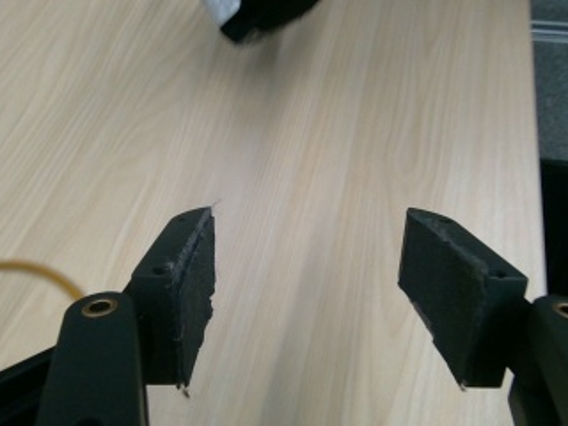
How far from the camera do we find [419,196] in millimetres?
223

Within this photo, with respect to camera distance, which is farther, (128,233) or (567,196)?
(567,196)

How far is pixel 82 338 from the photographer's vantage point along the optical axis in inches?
2.38

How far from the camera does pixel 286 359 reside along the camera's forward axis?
188 mm

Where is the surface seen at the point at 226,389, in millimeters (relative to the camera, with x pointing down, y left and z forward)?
(85, 28, 184)

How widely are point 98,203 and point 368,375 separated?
0.187 metres

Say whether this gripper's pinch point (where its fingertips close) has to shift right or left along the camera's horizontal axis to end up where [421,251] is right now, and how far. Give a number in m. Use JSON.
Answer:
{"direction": "right", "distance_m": 0.026}

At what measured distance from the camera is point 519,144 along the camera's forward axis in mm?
234

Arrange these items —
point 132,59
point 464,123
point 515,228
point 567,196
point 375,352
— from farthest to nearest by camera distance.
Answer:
point 567,196 → point 132,59 → point 464,123 → point 515,228 → point 375,352

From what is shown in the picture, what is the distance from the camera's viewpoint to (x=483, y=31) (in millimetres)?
284

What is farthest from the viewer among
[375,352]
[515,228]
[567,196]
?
[567,196]

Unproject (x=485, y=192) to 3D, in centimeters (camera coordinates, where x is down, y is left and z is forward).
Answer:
(-1.2, -11.4, 22.1)

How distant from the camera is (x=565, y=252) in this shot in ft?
1.105

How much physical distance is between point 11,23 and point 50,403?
420 mm

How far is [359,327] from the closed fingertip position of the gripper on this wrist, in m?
0.097

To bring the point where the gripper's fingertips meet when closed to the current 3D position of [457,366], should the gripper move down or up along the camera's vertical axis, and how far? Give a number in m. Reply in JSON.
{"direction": "down", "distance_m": 0.024}

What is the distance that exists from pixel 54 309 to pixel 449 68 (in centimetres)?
29.3

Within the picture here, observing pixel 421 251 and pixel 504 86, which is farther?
pixel 504 86

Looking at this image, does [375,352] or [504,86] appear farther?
[504,86]

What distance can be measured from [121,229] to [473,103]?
0.236 metres

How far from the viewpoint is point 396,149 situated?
24.0 centimetres

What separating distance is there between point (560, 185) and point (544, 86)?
3.259 ft

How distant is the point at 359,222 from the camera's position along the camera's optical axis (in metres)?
0.219

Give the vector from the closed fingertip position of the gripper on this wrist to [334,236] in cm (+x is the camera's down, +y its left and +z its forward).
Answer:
(0.6, -2.1, 10.2)

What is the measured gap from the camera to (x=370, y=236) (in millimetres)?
214

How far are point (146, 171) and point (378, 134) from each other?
15.2 cm

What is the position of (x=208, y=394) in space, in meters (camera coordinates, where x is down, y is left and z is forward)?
(0.087, 0.036, 0.183)
